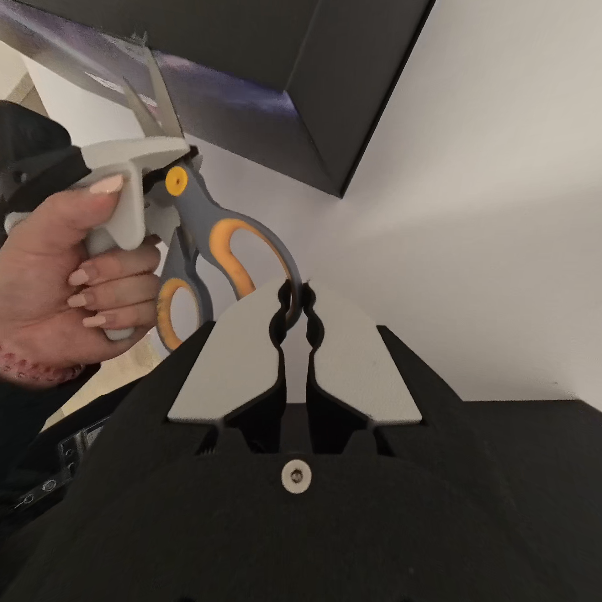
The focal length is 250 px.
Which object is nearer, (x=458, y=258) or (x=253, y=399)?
(x=253, y=399)

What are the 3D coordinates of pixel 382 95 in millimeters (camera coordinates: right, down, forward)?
(94, -238, 292)

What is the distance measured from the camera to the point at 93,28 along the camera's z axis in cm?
17.0

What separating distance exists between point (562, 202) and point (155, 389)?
15.83 inches

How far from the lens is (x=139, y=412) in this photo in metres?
0.063

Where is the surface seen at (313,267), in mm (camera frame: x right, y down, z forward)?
(18, -48, 363)

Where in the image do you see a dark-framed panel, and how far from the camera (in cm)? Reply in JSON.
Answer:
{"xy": [325, 81], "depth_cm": 16.8}

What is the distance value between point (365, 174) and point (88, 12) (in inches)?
10.95

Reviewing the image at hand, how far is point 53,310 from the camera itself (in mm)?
168

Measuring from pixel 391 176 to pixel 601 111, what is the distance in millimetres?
203

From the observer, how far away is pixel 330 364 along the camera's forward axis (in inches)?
3.06

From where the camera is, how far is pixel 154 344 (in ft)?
1.510

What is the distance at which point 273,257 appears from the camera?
1.244 feet

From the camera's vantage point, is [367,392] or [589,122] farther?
[589,122]

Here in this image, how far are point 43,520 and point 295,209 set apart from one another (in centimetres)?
41.5

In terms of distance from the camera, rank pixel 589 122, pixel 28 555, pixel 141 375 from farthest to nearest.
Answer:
pixel 141 375 > pixel 589 122 > pixel 28 555

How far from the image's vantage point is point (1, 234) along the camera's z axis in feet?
0.592

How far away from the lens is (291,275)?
0.420 feet
